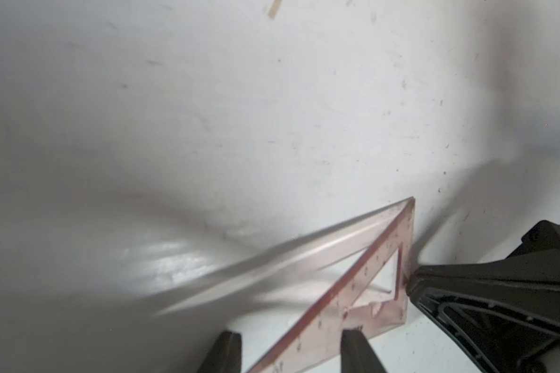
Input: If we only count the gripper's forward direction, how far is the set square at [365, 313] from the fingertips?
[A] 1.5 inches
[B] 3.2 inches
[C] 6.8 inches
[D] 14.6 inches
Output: A
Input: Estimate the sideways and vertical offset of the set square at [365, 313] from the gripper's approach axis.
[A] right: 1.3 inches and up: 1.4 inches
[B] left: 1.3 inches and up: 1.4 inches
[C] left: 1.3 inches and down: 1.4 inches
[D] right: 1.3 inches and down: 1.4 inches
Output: D
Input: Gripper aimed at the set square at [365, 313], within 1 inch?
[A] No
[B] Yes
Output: A
